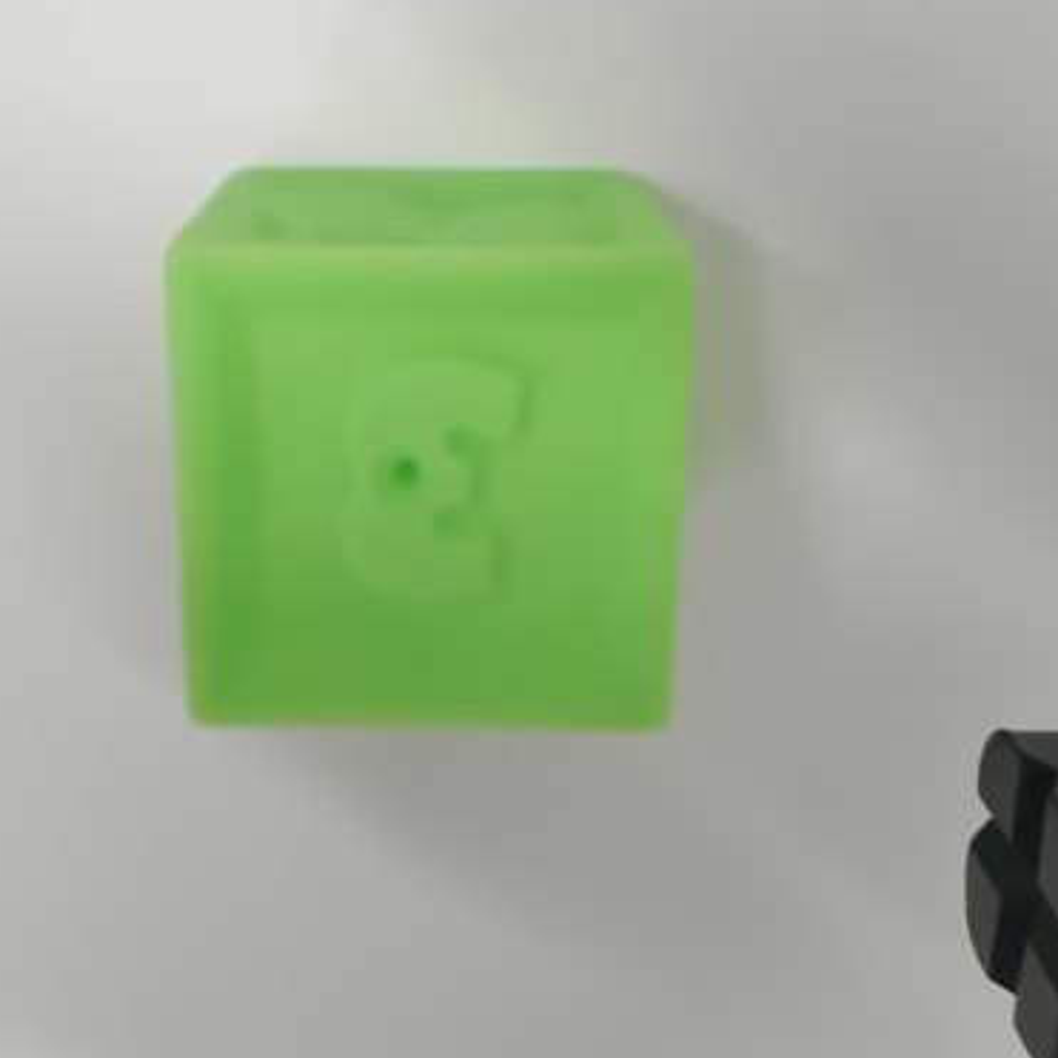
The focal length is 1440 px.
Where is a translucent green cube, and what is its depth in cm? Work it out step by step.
Position in the image: (432, 363)
Edges: (178, 445), (686, 451)
Apparent size = sqrt((686 - 178)^2 + (451 - 445)^2) = 508 px
Actual size ≈ 5.5 cm
Depth = focal length * actual size / apparent size = 1440 * 5.5 / 508 = 15.6 cm
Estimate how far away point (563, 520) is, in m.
0.158
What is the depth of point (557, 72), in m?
0.194
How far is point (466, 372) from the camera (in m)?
0.153
